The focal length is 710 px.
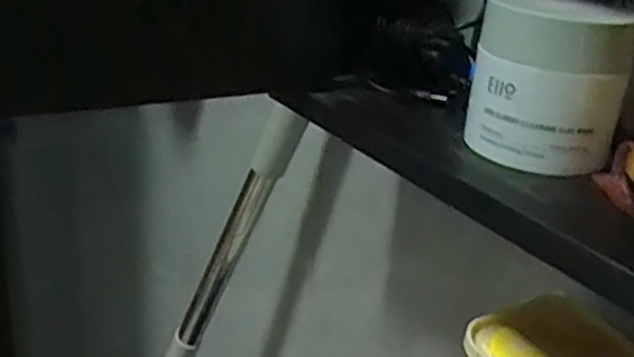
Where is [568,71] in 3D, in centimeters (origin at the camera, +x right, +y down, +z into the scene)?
(11.2, -4.8, 31.4)

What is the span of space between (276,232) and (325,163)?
4.90 inches

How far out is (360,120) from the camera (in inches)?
15.95

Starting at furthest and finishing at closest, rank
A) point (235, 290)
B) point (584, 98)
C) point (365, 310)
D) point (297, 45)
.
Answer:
point (235, 290) → point (365, 310) → point (297, 45) → point (584, 98)

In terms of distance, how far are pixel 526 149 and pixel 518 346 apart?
0.112 metres

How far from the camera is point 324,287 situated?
65.1 cm

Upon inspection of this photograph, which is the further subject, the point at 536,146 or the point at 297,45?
the point at 297,45

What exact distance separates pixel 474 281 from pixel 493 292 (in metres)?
0.019

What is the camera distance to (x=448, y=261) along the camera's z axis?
20.00 inches

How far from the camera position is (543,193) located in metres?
0.310

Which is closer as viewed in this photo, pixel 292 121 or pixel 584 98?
pixel 584 98

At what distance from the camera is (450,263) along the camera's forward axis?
506 millimetres

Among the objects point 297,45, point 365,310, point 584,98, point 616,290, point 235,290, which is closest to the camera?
point 616,290

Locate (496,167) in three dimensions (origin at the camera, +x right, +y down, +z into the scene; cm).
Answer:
(8.5, -0.5, 33.6)

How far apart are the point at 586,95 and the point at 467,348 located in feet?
0.466

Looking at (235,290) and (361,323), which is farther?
(235,290)

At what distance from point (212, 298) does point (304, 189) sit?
138mm

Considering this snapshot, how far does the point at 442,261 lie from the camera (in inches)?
20.19

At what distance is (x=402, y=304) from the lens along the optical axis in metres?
0.573

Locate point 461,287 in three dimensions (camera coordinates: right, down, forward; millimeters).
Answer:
(103, 78, 503)

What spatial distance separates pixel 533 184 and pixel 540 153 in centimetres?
1.8

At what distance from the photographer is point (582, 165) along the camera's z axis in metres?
0.330

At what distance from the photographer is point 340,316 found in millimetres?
637
